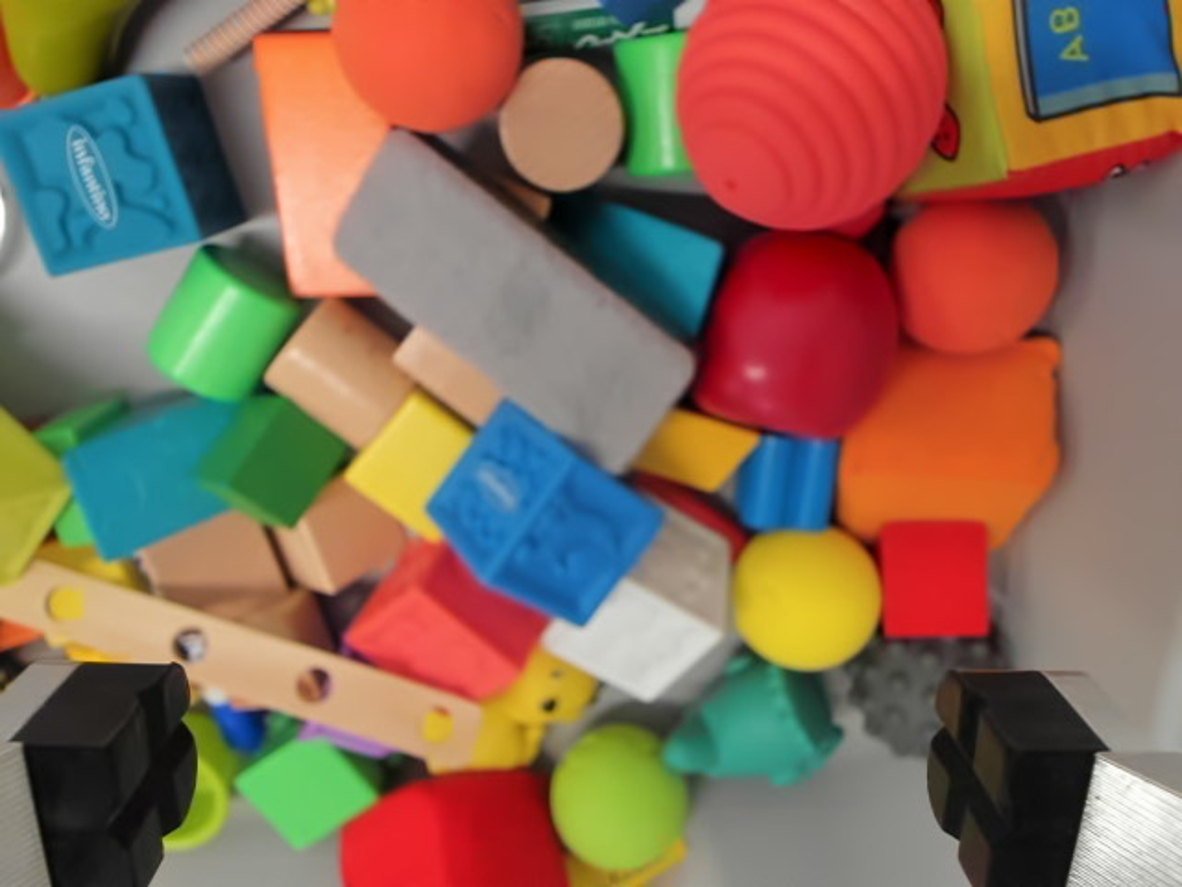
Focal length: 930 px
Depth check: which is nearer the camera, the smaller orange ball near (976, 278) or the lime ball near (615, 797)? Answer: smaller orange ball
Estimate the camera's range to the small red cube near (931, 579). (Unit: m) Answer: 0.385
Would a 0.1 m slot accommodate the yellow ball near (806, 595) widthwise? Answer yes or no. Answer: yes
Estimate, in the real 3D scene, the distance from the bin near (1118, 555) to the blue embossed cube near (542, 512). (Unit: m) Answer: 0.207
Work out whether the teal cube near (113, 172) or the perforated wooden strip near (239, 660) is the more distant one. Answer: perforated wooden strip
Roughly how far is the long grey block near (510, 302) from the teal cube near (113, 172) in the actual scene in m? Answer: 0.137
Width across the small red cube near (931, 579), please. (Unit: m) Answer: 0.042
